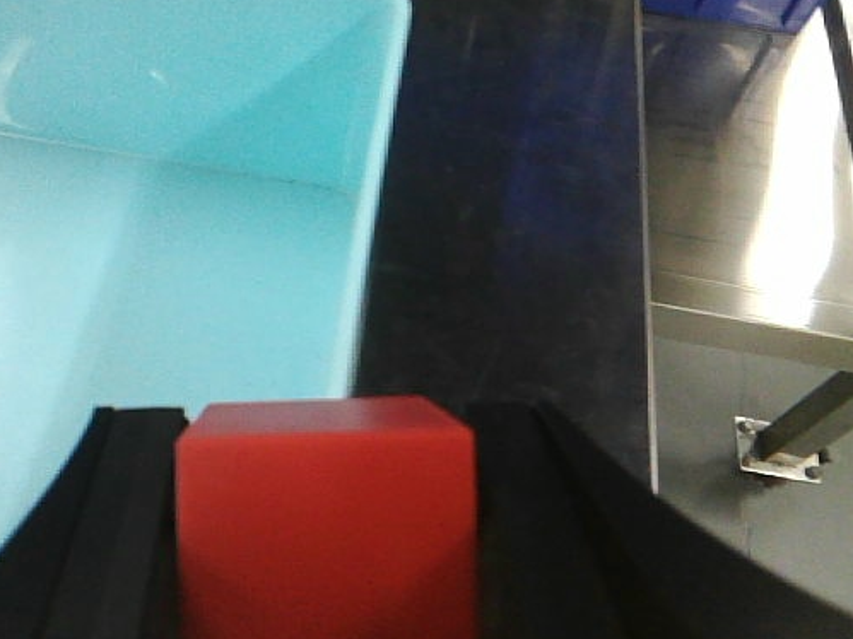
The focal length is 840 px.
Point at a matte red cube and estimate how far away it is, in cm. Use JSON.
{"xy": [327, 508], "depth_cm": 9.3}
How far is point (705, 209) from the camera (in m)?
0.890
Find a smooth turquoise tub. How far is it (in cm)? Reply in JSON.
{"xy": [115, 58], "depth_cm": 31.0}
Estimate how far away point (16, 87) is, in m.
0.332
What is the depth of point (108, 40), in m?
0.303
